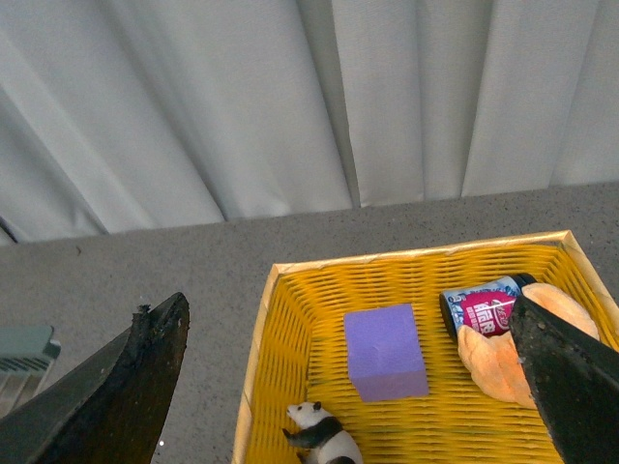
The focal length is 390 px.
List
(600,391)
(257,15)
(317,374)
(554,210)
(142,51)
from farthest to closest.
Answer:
1. (554,210)
2. (142,51)
3. (317,374)
4. (257,15)
5. (600,391)

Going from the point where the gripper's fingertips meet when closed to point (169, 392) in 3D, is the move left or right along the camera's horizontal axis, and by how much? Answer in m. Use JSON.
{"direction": "left", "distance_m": 0.043}

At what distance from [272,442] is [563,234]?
11.86 inches

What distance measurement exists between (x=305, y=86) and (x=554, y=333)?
1.135ft

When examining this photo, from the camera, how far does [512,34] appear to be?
313 millimetres

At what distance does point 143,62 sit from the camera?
15.77 inches

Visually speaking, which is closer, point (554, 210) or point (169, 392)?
point (169, 392)

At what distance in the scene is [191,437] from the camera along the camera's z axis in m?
0.361

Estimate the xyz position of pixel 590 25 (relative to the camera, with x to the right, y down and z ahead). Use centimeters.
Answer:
(22.9, -17.3, 31.2)

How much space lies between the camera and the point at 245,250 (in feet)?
1.667

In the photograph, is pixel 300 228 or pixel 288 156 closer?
pixel 288 156

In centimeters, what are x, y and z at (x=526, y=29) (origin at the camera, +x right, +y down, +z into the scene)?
(17.7, -17.0, 31.1)

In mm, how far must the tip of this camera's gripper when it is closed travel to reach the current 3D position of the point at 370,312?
230

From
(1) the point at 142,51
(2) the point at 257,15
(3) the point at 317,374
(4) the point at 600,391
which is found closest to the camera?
(4) the point at 600,391

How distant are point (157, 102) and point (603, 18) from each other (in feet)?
1.412

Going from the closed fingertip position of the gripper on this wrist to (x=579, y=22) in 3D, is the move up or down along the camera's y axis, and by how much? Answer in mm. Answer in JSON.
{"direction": "up", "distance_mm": 192}

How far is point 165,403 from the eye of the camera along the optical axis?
0.087m

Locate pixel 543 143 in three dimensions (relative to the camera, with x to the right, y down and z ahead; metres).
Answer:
(0.247, -0.100, 0.403)

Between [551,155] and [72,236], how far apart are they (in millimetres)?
683

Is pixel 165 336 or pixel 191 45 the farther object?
pixel 191 45

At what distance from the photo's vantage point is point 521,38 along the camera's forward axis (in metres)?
0.316

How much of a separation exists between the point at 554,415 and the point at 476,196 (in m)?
0.426

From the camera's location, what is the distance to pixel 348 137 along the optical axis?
0.436m

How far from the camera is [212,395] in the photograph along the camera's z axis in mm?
383

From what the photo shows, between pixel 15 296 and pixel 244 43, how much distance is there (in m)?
0.504

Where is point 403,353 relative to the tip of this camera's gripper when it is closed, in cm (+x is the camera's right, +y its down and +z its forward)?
(6.2, 6.9, 19.2)

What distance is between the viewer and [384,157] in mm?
427
